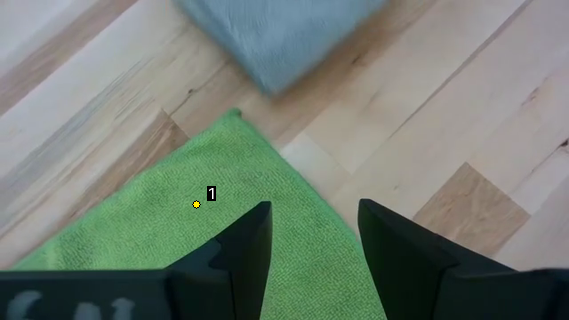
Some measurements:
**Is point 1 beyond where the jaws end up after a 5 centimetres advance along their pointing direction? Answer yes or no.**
Yes.

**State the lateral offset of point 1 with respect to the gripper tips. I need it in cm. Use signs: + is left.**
6.9

